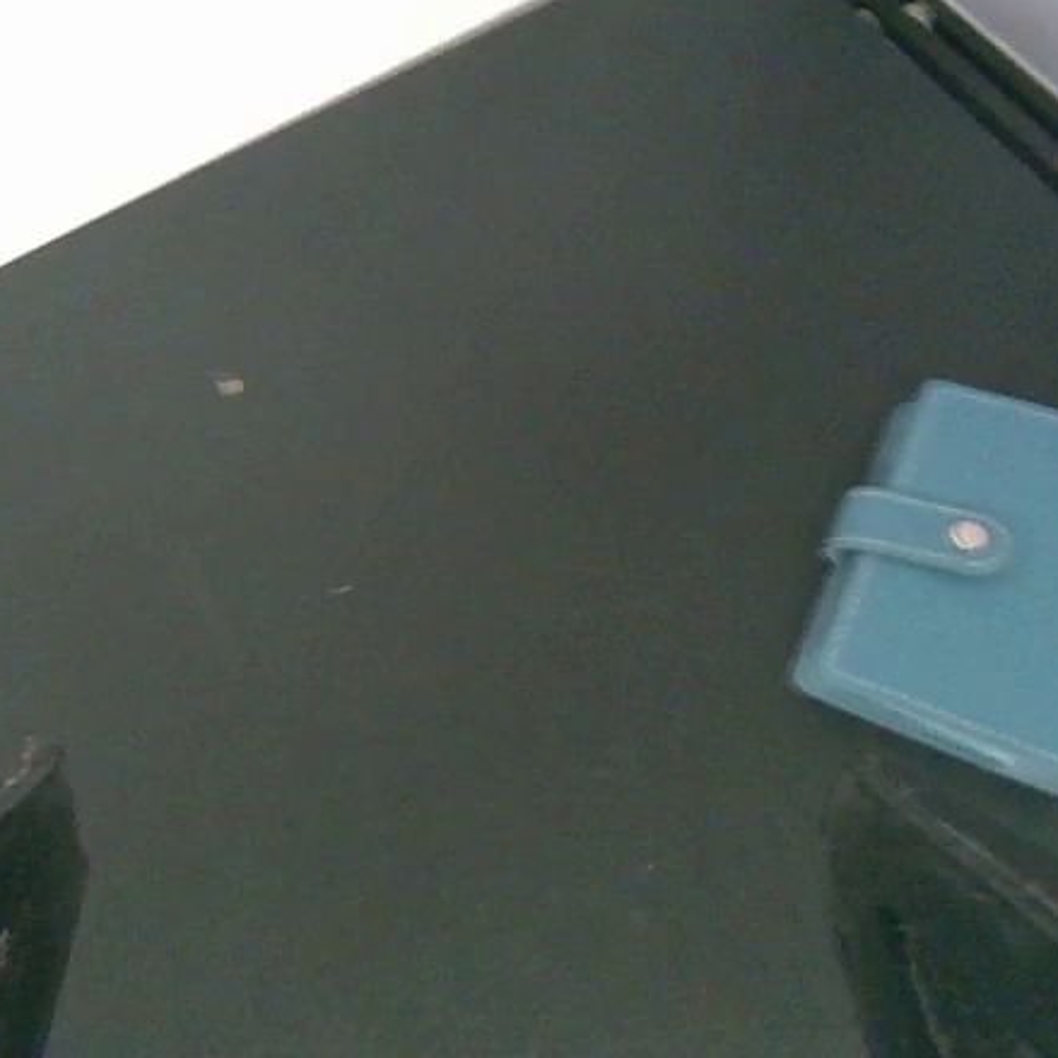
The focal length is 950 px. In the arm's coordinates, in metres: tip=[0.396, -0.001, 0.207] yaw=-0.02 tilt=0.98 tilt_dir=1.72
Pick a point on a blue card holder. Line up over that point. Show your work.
Blue card holder: at (979, 618)
Where the gripper would land: (624, 937)
Gap right in the image ≈ 0.106 m
Gap up in the image ≈ 0.078 m
Image right, in the arm's axes = (cos(yaw), sin(yaw)) = (cos(-0.02), sin(-0.02)) = (1.000, -0.020)
Image up, in the arm's axes = (-sin(yaw), cos(yaw)) = (0.020, 1.000)
Move = gap right × image right + gap up × image up = 0.106 × (1.000, -0.020) + 0.078 × (0.020, 1.000) = (0.108, 0.076) m
Target = tip + move = (0.396, -0.001) + (0.108, 0.076) = (0.504, 0.075) m
Distance to move = √(0.108² + 0.076²) = 0.132 m
Lined up already (within 0.02 m)? 0.132 ≥ 0.02, so no
